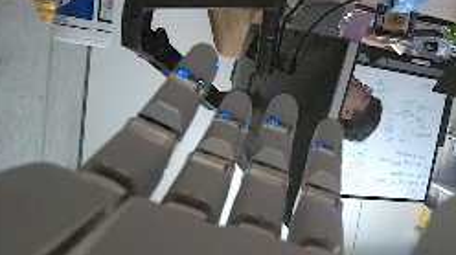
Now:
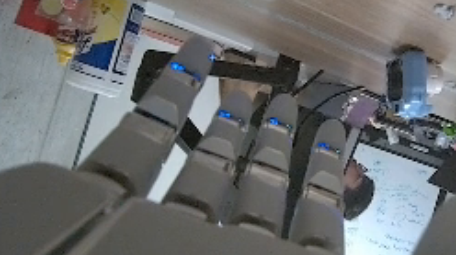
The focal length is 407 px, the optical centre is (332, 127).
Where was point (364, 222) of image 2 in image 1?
[374, 143]
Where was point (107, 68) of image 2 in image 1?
[92, 18]
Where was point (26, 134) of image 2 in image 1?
[27, 101]
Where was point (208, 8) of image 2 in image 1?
out of view
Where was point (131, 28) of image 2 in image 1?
out of view
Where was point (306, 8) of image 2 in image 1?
out of view
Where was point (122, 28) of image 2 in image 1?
out of view
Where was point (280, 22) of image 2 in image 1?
out of view
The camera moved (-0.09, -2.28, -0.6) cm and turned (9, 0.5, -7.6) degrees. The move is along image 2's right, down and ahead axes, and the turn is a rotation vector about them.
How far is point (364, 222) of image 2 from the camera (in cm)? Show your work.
Same point in image 1: (374, 143)
Lens distortion: small, but non-square pixels can throw off triangulation
Depth by eye ≈ 257.7 cm
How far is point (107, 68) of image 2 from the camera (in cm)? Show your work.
Same point in image 1: (92, 18)
Lens distortion: small, but non-square pixels can throw off triangulation
Depth by eye ≈ 85.2 cm
